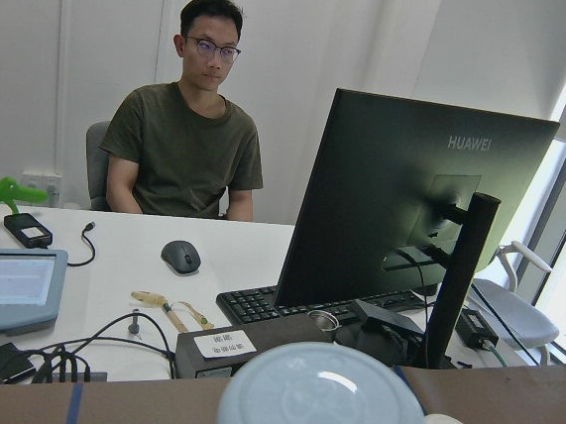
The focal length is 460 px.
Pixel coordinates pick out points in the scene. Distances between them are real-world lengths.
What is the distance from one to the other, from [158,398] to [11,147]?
2.033 metres

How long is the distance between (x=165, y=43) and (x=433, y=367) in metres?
1.904

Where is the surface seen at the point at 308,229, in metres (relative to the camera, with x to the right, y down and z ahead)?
(0.034, 0.023, 0.610)

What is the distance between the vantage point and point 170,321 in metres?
0.786

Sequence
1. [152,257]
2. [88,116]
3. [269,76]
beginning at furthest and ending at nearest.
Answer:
[269,76]
[88,116]
[152,257]

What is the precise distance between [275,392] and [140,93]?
4.447 feet

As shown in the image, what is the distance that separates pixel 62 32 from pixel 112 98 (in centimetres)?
34.4

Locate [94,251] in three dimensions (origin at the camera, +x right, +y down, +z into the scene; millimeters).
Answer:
(-391, 81, 944)

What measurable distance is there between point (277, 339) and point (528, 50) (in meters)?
1.837

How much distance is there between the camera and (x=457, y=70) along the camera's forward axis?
1874 millimetres

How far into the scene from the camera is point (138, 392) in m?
0.499

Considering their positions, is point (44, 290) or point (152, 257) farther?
point (152, 257)

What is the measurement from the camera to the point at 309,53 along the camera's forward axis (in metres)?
2.360

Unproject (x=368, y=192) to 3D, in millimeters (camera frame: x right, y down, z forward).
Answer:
(116, -26, 625)

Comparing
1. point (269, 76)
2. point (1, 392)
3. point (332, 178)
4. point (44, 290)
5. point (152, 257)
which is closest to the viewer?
point (1, 392)

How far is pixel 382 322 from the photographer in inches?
32.24

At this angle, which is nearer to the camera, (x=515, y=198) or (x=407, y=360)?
(x=407, y=360)

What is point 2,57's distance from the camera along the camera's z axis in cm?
195.6

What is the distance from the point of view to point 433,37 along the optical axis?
178.1 cm

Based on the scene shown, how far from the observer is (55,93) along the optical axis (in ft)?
6.812

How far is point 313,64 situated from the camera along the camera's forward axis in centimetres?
238.8

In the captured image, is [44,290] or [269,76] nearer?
[44,290]

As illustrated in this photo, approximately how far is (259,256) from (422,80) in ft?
3.826
